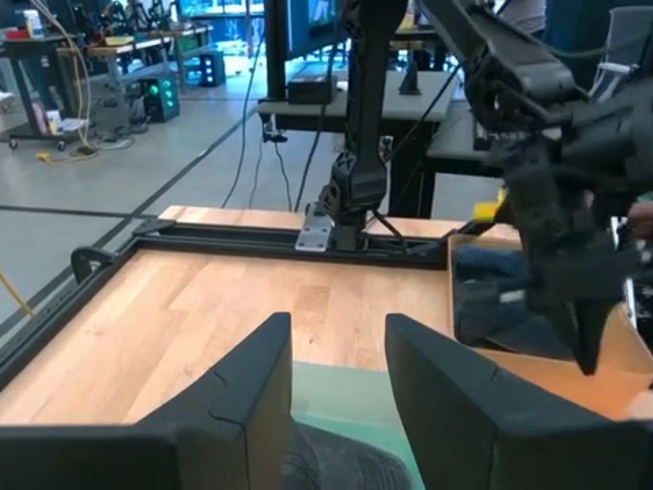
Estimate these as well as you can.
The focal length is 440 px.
The point at column 553, row 138 appears at a camera distance of 0.37m.
Of the hat at column 344, row 468 and the point at column 215, row 181, the one farther from the camera is the point at column 215, row 181.
From the viewpoint of this photo, the point at column 33, row 149 is 4.14m away.
The image puts the point at column 56, row 56 at a depth of 3.90m.
Comparing the point at column 22, row 311 and the point at column 295, row 334, the smaller distance from the camera belongs to the point at column 295, row 334.
